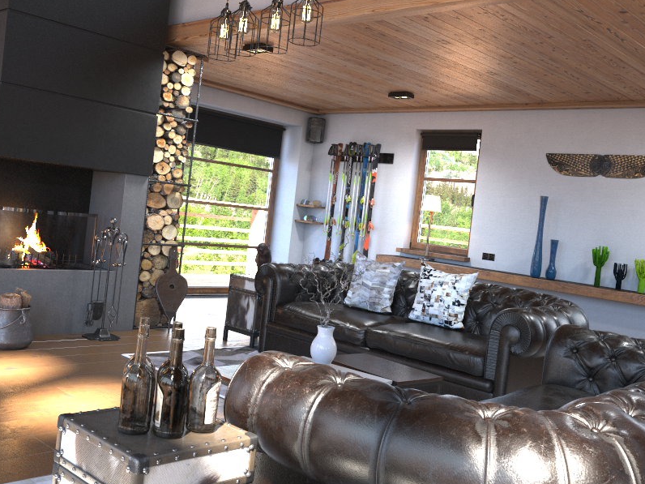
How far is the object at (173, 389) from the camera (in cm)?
192.1
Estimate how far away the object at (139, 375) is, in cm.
191.9
